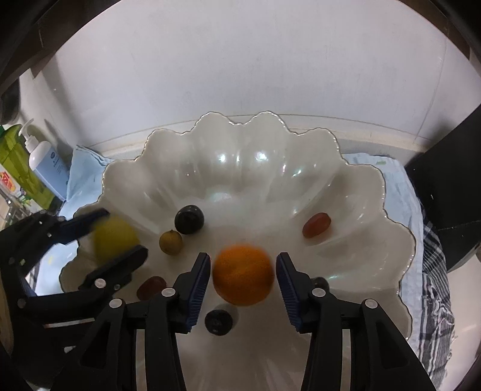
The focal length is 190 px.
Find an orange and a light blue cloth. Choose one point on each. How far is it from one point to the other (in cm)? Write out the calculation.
Orange: at (243, 273), depth ≈ 9.9 cm
Light blue cloth: at (84, 189), depth ≈ 23.5 cm
Gap in the image plane ≈ 28.7 cm
Depth gap = 23.5 - 9.9 = 13.6 cm
Distance = √(gap in the image plane² + depth gap²) = √(28.7² + 13.6²) = 31.8 cm
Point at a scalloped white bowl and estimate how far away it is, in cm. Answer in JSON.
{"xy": [258, 178], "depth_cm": 19.0}
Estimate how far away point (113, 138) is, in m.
0.217
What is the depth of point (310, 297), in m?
0.071
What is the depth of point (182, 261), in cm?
16.0
